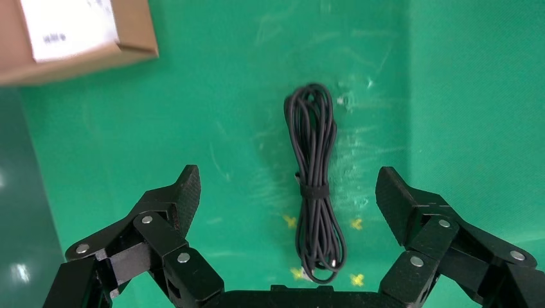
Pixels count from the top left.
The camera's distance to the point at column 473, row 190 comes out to 234mm.
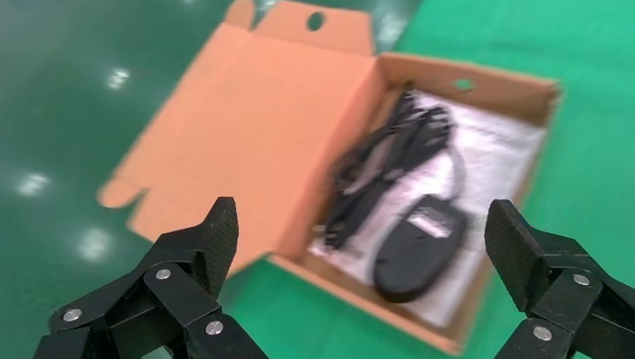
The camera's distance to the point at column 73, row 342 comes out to 85mm.
